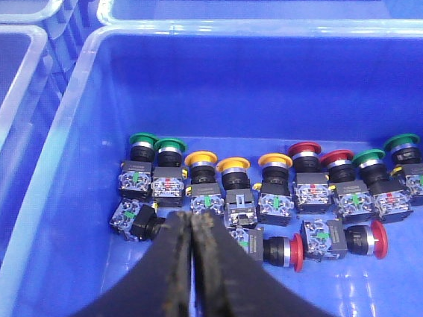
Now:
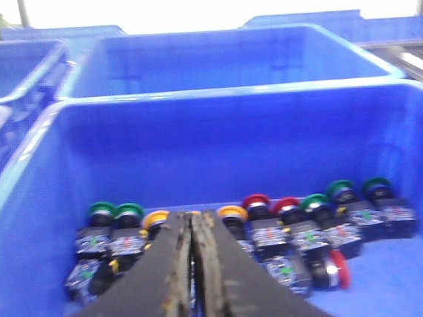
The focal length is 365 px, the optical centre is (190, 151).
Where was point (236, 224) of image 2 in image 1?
[279, 176]
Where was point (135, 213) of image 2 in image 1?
[177, 150]
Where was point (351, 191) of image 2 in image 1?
[415, 148]
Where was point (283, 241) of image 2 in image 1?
[327, 201]
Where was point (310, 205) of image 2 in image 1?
[365, 161]
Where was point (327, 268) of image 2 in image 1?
[367, 238]
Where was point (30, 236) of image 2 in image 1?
[76, 196]
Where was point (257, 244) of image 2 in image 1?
[298, 201]
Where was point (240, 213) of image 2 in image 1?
[285, 163]
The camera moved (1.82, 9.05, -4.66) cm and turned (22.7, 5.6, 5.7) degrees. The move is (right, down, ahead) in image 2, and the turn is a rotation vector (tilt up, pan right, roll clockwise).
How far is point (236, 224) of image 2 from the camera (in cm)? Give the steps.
Match in image 1: (279, 176)
Lens distortion: small
Corrected for the turn = (279, 176) rotated by (-22.7, -5.6, -5.7) degrees = (259, 323)
Parallax in y = 323 − 224 = 99 px
Pixels from centre = 323 − 151 = 172 px
Depth = (focal length × move down − pixels from centre × move ahead) ÷ parallax = (365 × 9.05 − 172 × (-4.66)) ÷ 99 = (3303.25 − (-801.52)) ÷ 99 = 4104.77 ÷ 99 = 41.5 cm
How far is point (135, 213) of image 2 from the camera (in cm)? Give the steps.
Match in image 1: (177, 150)
Lens distortion: small
Corrected for the turn = (177, 150) rotated by (-22.7, -5.6, -5.7) degrees = (146, 306)
Parallax in y = 306 − 213 = 93 px
Pixels from centre = 306 − 151 = 155 px
Depth = (focal length × move down − pixels from centre × move ahead) ÷ parallax = (365 × 9.05 − 155 × (-4.66)) ÷ 93 = (3303.25 − (-722.3)) ÷ 93 = 4025.55 ÷ 93 = 43.3 cm
